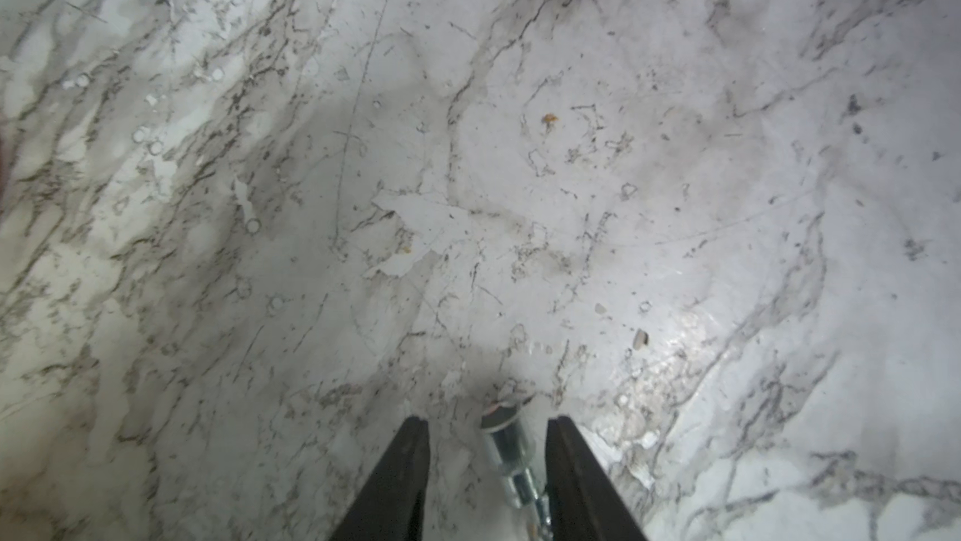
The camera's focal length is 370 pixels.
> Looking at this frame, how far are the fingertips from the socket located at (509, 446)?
1.6 cm
